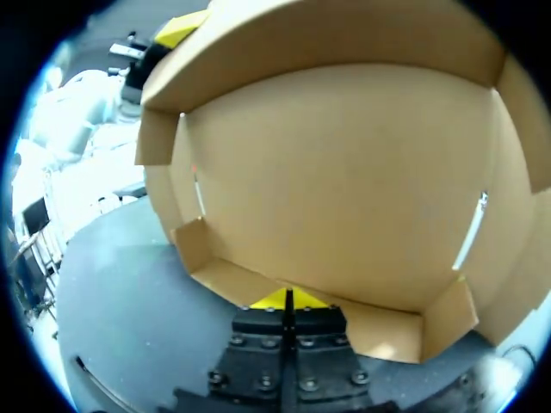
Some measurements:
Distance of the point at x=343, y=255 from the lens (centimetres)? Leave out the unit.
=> 10.2
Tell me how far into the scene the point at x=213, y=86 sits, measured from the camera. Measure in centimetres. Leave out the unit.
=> 7.8
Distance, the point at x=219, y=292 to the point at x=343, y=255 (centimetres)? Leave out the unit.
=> 9.5
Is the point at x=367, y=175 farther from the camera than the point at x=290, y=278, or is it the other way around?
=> point at x=290, y=278
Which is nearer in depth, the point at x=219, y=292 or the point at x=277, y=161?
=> point at x=277, y=161
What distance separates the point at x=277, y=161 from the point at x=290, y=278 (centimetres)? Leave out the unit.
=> 8.5
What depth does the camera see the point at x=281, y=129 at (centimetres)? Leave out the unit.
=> 8.9
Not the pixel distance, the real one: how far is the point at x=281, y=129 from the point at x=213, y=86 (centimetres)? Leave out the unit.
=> 5.1
